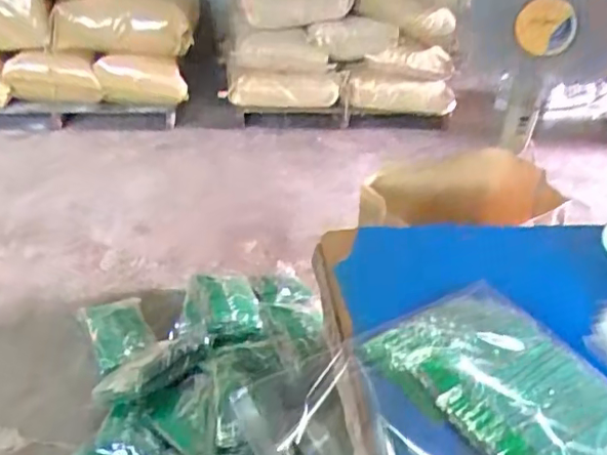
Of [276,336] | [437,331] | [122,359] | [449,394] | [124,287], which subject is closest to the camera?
[449,394]

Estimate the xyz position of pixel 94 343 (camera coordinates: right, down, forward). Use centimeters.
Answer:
(-54.3, 30.4, 156.3)

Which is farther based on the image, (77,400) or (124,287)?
(124,287)

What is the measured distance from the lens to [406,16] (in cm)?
203.2

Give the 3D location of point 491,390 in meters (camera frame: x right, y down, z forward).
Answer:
(0.167, 0.145, 0.517)

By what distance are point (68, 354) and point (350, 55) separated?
1.417 meters

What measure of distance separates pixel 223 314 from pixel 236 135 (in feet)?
3.193

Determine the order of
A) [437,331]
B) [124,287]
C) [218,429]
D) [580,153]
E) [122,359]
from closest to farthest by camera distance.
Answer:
1. [437,331]
2. [218,429]
3. [122,359]
4. [124,287]
5. [580,153]

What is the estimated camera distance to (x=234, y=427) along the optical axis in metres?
1.163

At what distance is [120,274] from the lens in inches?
71.47

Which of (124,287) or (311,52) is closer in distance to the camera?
(124,287)

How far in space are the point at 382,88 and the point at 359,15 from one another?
0.958 ft

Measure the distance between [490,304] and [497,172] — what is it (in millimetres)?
509

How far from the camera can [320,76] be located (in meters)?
2.412

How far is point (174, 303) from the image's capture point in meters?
1.703

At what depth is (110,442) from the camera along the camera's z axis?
1277mm

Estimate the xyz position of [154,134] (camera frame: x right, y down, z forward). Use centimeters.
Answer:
(-58.7, -36.6, 235.3)

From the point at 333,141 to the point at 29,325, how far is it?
4.301 feet

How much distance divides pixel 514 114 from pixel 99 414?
1180 mm

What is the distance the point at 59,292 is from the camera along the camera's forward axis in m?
1.744

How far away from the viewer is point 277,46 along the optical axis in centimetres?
254.6

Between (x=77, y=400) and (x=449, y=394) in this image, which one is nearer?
(x=449, y=394)

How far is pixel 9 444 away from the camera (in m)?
1.333
